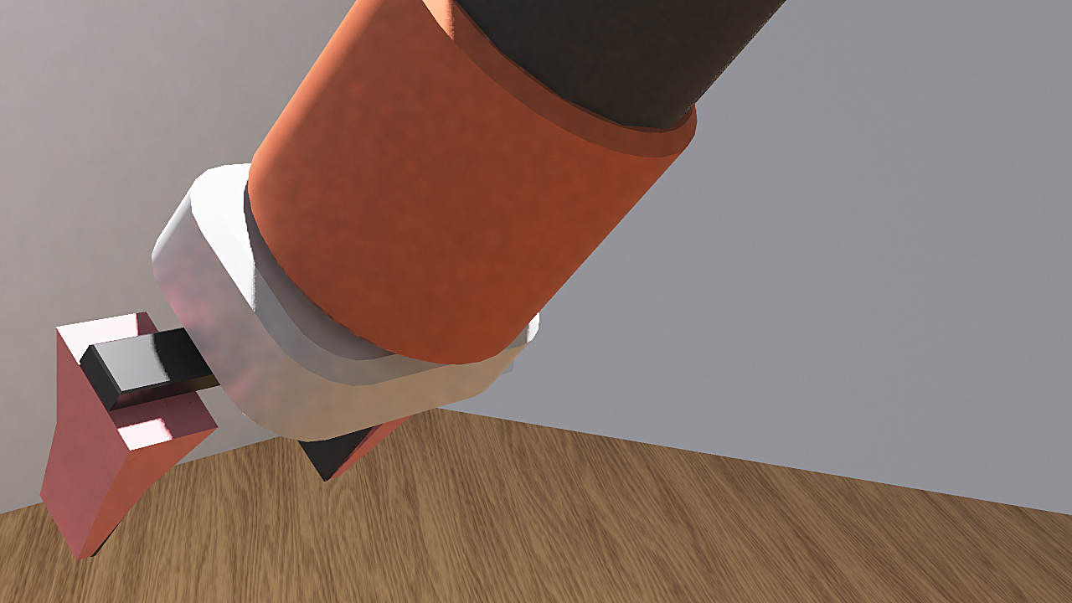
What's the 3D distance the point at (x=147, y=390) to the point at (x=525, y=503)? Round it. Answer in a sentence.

I'd say 3.5 m.

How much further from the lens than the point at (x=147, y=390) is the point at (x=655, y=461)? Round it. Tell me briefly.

Looks like 4.0 m.

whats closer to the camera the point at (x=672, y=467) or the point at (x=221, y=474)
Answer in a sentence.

The point at (x=221, y=474) is closer to the camera.

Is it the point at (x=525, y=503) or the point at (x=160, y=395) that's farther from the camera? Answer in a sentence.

I'd go with the point at (x=525, y=503).

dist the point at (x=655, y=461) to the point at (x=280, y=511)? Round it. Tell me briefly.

~1.3 m

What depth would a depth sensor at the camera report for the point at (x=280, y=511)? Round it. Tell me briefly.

About 3.3 m from the camera.

